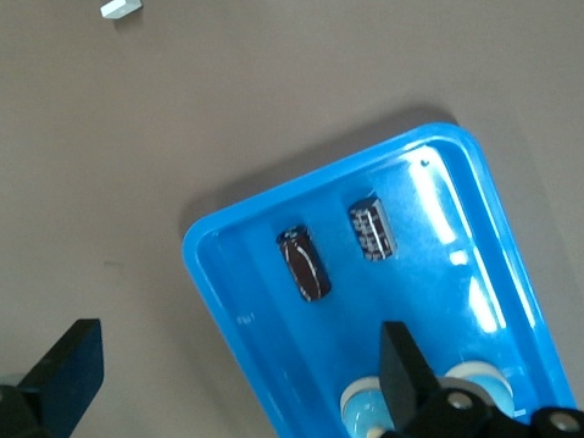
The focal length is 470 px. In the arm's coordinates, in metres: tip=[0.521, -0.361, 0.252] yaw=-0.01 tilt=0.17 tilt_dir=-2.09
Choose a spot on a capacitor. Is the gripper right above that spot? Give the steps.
Capacitor: pixel (295, 244)
Where the gripper would land: (283, 168)
Gap right in the image ≈ 0.011 m
Gap up in the image ≈ -0.061 m
Image right, in the arm's axes = (cos(yaw), sin(yaw)) = (cos(-0.01), sin(-0.01)) = (1.000, -0.010)
Image up, in the arm's axes = (-sin(yaw), cos(yaw)) = (0.010, 1.000)
Move = gap right × image right + gap up × image up = 0.011 × (1.000, -0.010) + (-0.061) × (0.010, 1.000) = (0.010, -0.061) m
New position = tip + move = (0.521, -0.361) + (0.010, -0.061) = (0.531, -0.422) m
Distance to move = √(0.010² + (-0.061)²) = 0.062 m
Lined up (within 0.02 m)? 0.062 ≥ 0.02, so no
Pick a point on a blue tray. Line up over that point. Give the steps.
Blue tray: pixel (455, 281)
Where the gripper would land: (283, 168)
Gap right in the image ≈ 0.154 m
Gap up in the image ≈ -0.104 m
Image right, in the arm's axes = (cos(yaw), sin(yaw)) = (cos(-0.01), sin(-0.01)) = (1.000, -0.010)
Image up, in the arm's axes = (-sin(yaw), cos(yaw)) = (0.010, 1.000)
Move = gap right × image right + gap up × image up = 0.154 × (1.000, -0.010) + (-0.104) × (0.010, 1.000) = (0.153, -0.106) m
New position = tip + move = (0.521, -0.361) + (0.153, -0.106) = (0.674, -0.467) m
Distance to move = √(0.153² + (-0.106)²) = 0.186 m
Lined up before the move (within 0.02 m)? 0.186 ≥ 0.02, so no
